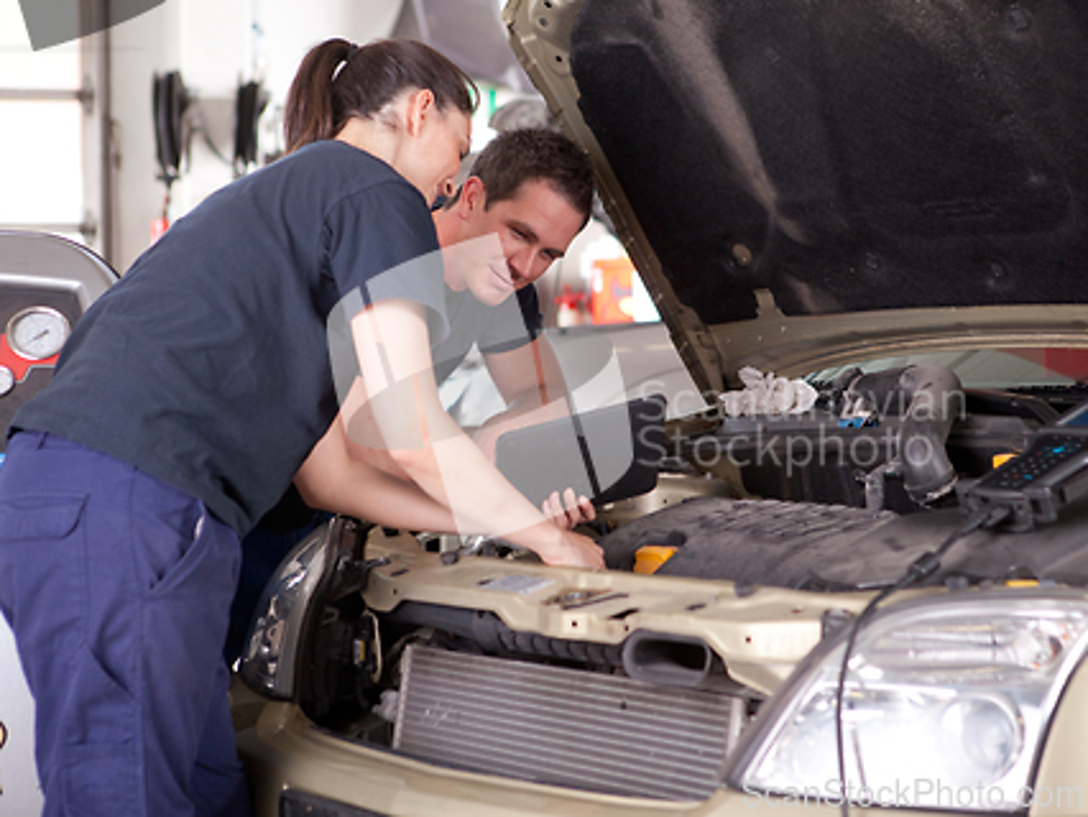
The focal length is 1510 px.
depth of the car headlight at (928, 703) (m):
1.581
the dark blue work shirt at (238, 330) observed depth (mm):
1804
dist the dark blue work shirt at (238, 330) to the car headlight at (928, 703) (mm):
905
